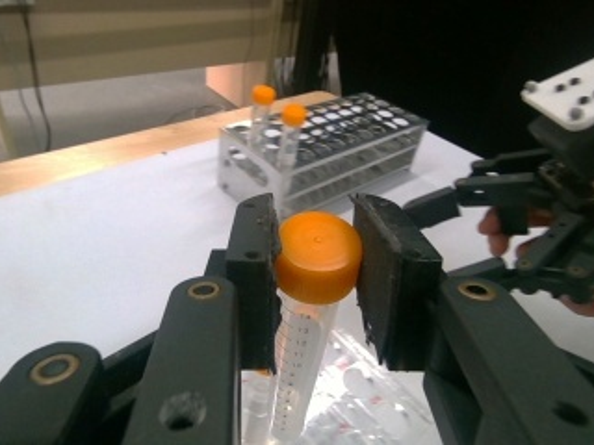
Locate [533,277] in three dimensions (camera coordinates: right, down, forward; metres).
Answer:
(0.122, 0.028, 0.216)

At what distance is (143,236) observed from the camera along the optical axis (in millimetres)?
380

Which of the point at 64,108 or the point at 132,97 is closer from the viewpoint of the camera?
the point at 64,108

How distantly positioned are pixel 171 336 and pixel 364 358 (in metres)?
0.190

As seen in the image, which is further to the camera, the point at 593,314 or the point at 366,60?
the point at 366,60

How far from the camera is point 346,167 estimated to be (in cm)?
44.3

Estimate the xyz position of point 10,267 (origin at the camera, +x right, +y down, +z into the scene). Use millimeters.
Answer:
(-242, 38, 324)

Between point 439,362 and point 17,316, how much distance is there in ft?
1.062

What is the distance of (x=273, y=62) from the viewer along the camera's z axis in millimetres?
1872

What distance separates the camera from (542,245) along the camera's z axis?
218 millimetres

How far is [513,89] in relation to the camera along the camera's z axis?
3.626ft

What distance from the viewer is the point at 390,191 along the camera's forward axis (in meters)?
0.505

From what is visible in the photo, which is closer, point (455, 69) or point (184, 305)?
point (184, 305)

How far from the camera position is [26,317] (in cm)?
29.1

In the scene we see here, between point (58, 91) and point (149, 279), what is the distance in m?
2.257

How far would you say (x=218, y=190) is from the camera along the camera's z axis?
456 mm

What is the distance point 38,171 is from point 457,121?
45.66 inches

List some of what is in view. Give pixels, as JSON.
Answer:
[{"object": "clear plastic graduated tube", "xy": [307, 306]}]
